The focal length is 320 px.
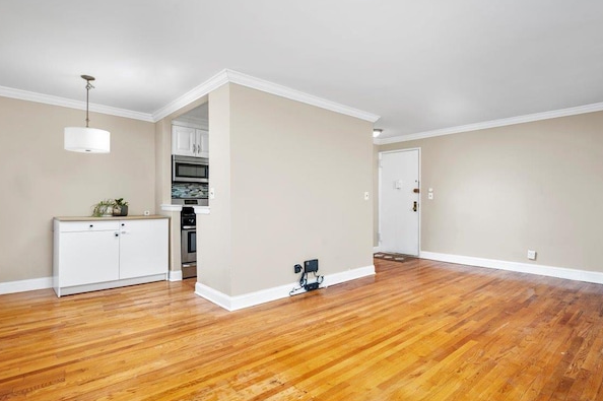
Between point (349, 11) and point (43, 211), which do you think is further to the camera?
point (43, 211)

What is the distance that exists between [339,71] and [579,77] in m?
2.57

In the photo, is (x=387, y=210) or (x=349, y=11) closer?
(x=349, y=11)

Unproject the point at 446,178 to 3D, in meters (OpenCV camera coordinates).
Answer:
(2.62, -0.40, 5.71)

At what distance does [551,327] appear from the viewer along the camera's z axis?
2.73 meters

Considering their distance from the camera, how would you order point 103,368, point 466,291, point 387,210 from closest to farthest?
point 103,368 < point 466,291 < point 387,210

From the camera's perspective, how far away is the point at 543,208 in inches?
182

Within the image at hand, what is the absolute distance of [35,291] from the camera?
392 centimetres

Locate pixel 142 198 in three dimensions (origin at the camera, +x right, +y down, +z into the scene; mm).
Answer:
(-2375, -30, 4847)

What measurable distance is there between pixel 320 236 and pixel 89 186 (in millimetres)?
3210

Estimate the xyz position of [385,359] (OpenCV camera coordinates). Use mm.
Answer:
(585, 1109, 2195)

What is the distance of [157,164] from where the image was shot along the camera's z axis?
4860mm

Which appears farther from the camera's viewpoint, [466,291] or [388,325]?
[466,291]

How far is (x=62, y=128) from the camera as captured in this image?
4.22 metres

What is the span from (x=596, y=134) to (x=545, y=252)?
1746 mm

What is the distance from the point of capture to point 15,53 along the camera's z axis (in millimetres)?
2895

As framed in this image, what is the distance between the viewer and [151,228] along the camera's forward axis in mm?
4349

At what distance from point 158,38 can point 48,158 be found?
2.69 meters

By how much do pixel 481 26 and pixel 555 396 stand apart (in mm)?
2504

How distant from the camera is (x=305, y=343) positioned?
2458 millimetres

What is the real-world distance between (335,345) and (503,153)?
4370mm

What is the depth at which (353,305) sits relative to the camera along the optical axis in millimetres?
3364

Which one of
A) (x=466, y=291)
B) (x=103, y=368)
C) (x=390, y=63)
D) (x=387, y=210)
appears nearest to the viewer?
(x=103, y=368)
